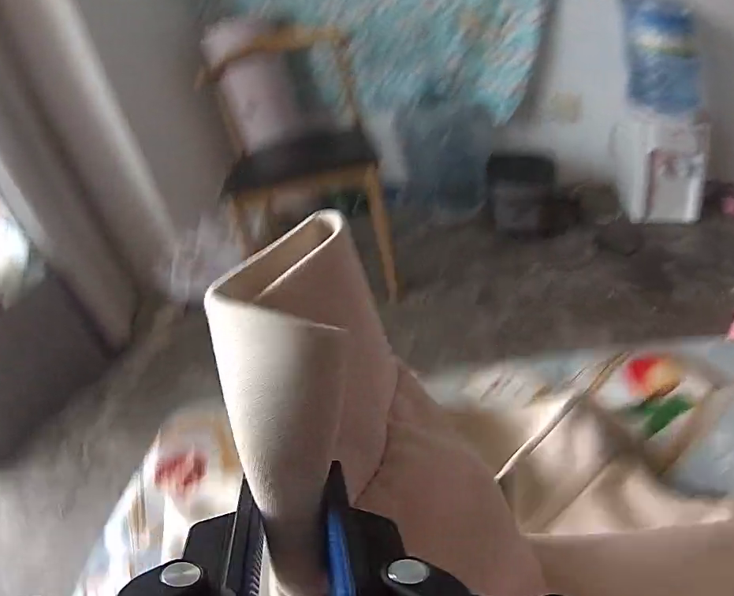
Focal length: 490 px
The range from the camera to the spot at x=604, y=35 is 129.4 cm.
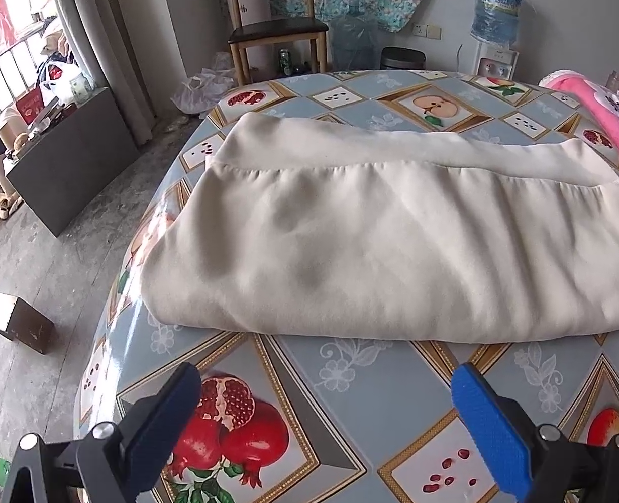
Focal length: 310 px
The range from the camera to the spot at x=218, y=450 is 15.9 cm.
